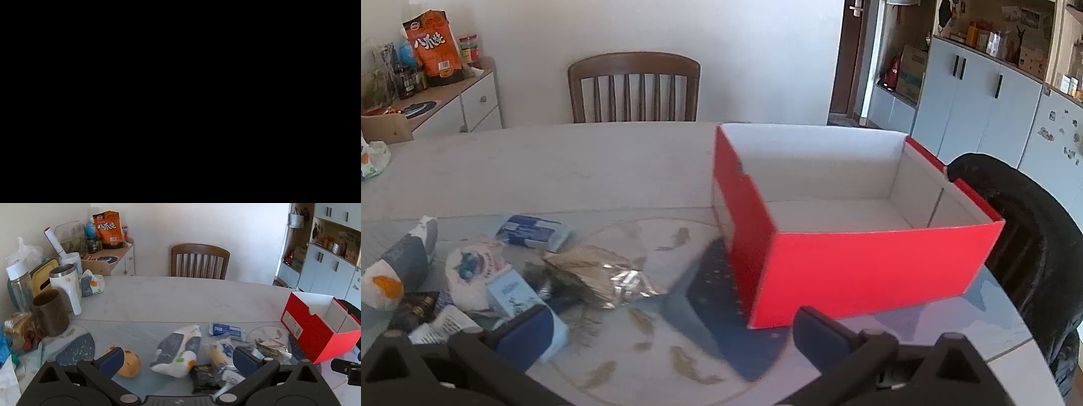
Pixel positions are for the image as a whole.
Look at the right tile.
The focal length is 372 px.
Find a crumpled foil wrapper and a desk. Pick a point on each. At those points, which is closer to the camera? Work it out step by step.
Crumpled foil wrapper: at (608, 275), depth ≈ 30.4 cm
Desk: at (603, 161), depth ≈ 57.3 cm
Depths: 30.4 < 57.3
Closer to the camera: crumpled foil wrapper
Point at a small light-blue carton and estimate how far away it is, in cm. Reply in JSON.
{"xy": [519, 298], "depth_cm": 27.7}
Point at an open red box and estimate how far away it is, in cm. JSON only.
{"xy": [873, 270], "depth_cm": 28.2}
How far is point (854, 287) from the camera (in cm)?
29.4
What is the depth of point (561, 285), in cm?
33.1
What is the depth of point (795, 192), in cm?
47.6
